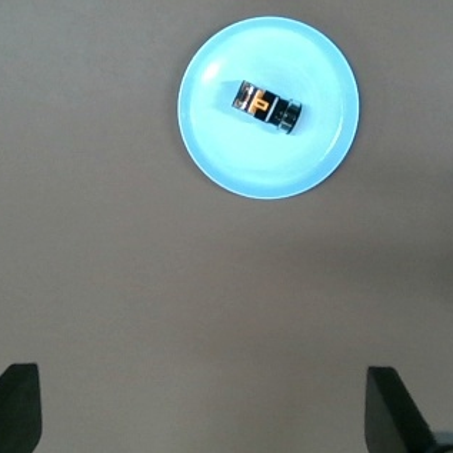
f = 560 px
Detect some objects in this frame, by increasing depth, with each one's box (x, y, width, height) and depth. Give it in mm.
1. black battery: [233, 81, 69, 52], 548 mm
2. light blue plate: [179, 17, 180, 182], 591 mm

